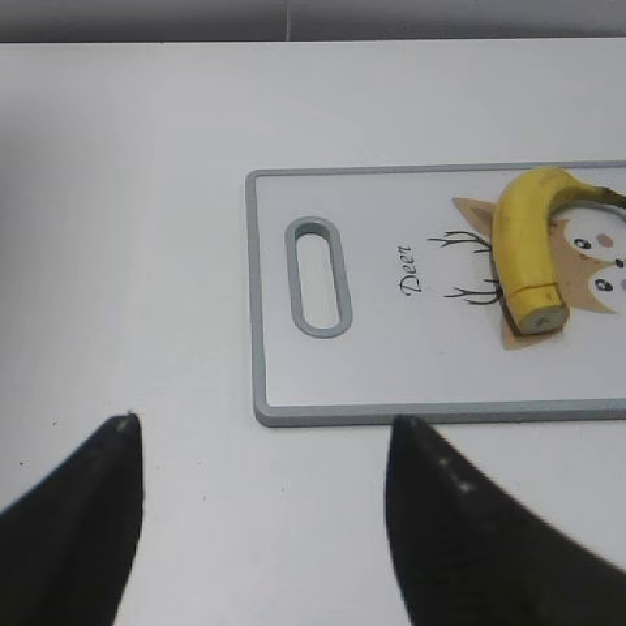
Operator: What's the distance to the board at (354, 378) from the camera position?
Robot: About 400 mm.
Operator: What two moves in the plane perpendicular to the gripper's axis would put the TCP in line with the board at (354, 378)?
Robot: Right by 59 mm, down by 118 mm.
